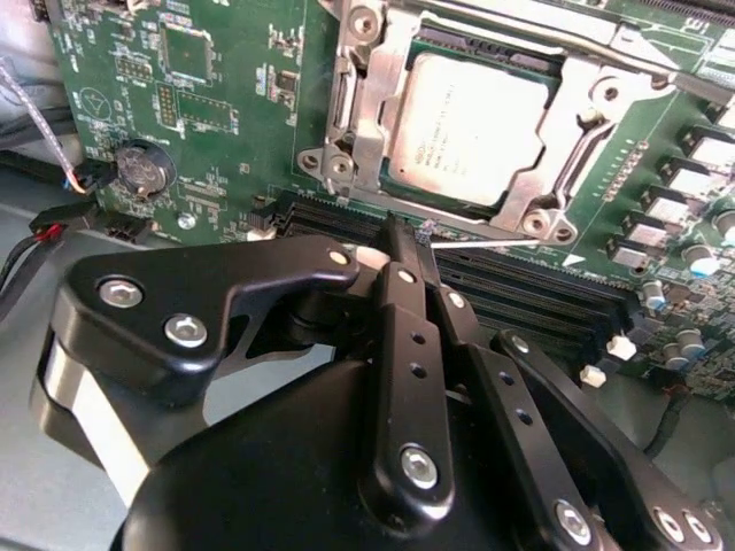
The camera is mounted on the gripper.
**Question:** how far away is the thin silver metal cpu cover at pixel (365, 121) from point (170, 46)
Measure in centimetres. Answer in JSON.
**Answer:** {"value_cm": 7.0}

**Question:** which is deeper point (517, 462) or point (286, 35)
Answer in JSON.
**Answer:** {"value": "point (286, 35)"}

**Question:** Depth reading at point (433, 119), in centimetres? Answer in JSON.
**Answer:** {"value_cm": 13.6}

**Question:** Tell me the distance from the viewpoint to the thin silver metal cpu cover at pixel (365, 121). Measure in centimetres. Answer in JSON.
**Answer:** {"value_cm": 14.2}

**Question:** Distance, point (286, 35) to point (25, 428), in centimetres? Answer in JSON.
**Answer:** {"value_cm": 15.0}

